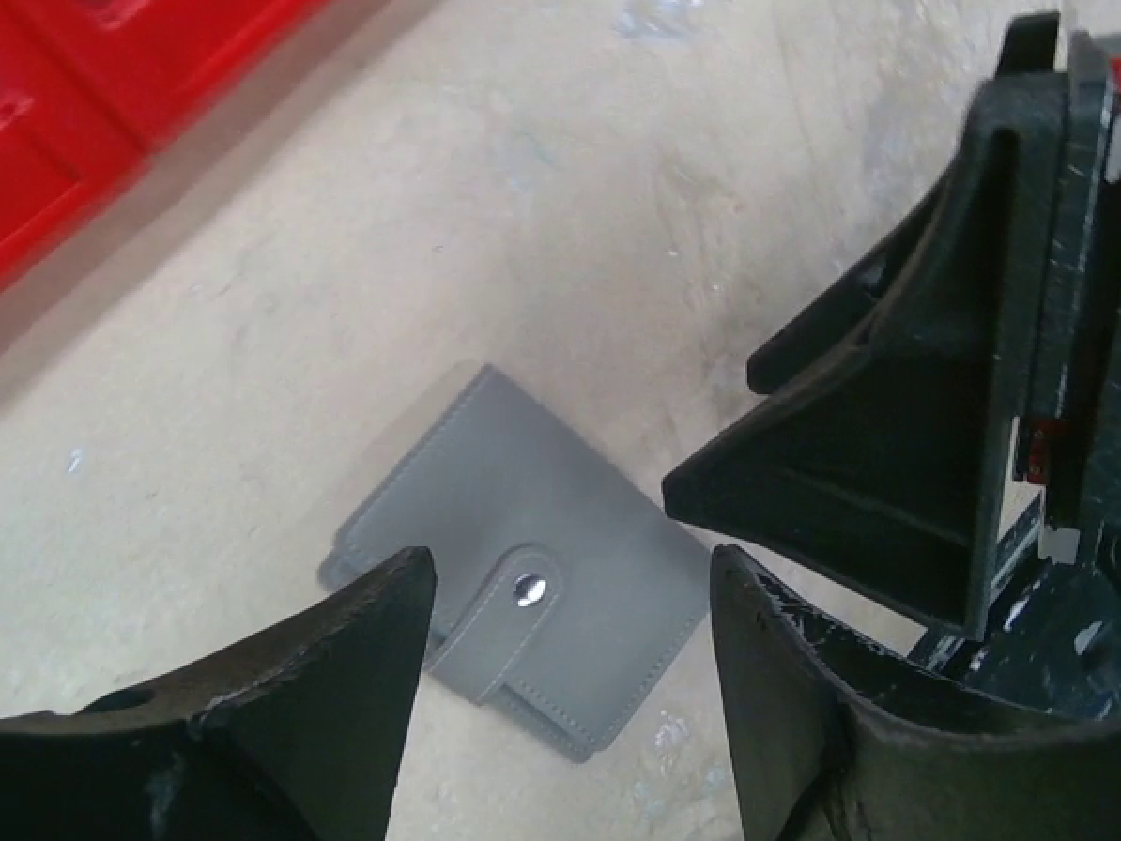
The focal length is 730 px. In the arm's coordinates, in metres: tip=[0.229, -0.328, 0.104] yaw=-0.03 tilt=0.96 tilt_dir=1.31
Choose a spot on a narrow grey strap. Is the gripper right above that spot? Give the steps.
Narrow grey strap: at (515, 601)
Where the gripper would land: (492, 542)
Gap right in the picture ~ 0.007 m
Gap up in the picture ~ -0.018 m
Picture right, in the arm's axes = (cos(yaw), sin(yaw)) = (cos(-0.03), sin(-0.03)) = (1.000, -0.030)
Picture up, in the arm's axes = (-sin(yaw), cos(yaw)) = (0.030, 1.000)
Move = gap right * picture right + gap up * picture up = 0.007 * (1.000, -0.030) + (-0.018) * (0.030, 1.000) = (0.006, -0.018) m
Target = tip + move = (0.229, -0.328) + (0.006, -0.018) = (0.235, -0.346) m
Distance to move = sqrt(0.006**2 + (-0.018)**2) = 0.019 m
Lined up (within 0.02 m)? 0.019 < 0.02, so yes
